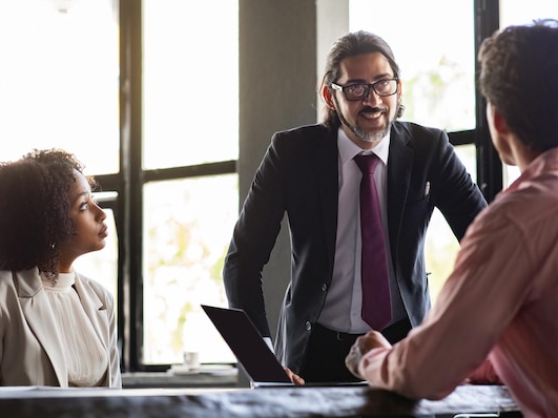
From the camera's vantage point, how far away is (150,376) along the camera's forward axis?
5624 mm

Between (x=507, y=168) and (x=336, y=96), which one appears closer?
(x=336, y=96)

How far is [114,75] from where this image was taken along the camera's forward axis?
6140mm

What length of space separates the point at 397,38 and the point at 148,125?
5.85ft

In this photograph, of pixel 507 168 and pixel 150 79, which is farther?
pixel 150 79

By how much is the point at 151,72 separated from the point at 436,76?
1.98 meters

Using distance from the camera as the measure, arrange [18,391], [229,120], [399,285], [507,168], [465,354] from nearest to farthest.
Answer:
[465,354] → [18,391] → [399,285] → [507,168] → [229,120]

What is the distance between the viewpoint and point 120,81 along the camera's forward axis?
19.9 ft

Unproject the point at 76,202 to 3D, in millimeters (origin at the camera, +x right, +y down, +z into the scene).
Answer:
(-668, -23, 3355)

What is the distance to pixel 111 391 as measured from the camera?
1.57 m

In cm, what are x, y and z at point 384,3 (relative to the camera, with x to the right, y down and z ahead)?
(51, -100, 495)

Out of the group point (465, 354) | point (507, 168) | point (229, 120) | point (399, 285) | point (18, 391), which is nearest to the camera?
point (465, 354)

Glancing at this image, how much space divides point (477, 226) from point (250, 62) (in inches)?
147

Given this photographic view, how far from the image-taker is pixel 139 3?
6.08 metres

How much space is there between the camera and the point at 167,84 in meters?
5.98

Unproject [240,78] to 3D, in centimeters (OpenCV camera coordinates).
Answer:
(-20, -66, 515)

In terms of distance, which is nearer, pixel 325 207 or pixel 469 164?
pixel 325 207

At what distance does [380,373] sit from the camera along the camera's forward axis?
152cm

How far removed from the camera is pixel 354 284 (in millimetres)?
2921

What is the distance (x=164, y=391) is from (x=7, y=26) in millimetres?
5345

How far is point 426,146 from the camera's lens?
10.3 feet

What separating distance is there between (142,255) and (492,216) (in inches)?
182

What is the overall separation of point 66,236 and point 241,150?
1.94m
